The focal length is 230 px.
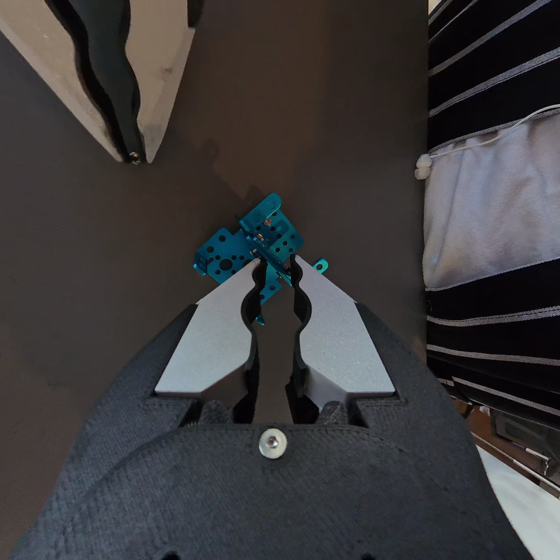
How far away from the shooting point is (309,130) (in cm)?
16.7

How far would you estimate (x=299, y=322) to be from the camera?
189mm

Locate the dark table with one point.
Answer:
(333, 121)

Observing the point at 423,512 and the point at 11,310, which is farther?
the point at 11,310

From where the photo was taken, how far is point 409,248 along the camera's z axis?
227 mm

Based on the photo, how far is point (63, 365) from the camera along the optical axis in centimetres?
12.8

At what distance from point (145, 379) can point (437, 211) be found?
243 mm

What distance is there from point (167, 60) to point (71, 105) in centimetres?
4.4

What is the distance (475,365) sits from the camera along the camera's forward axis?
210mm

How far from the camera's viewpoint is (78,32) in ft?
0.267

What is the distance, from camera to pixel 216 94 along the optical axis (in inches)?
5.49

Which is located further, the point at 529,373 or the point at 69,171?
the point at 529,373

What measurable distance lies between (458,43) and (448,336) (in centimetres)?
24.2

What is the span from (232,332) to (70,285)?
10.5cm

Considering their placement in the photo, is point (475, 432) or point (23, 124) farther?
point (475, 432)

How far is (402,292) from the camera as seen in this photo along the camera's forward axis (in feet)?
0.764

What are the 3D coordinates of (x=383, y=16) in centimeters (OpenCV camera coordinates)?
(7.8, -19.8, 17.7)

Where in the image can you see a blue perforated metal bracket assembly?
(266, 239)

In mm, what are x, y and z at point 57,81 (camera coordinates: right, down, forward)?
(-82, -73, 86)
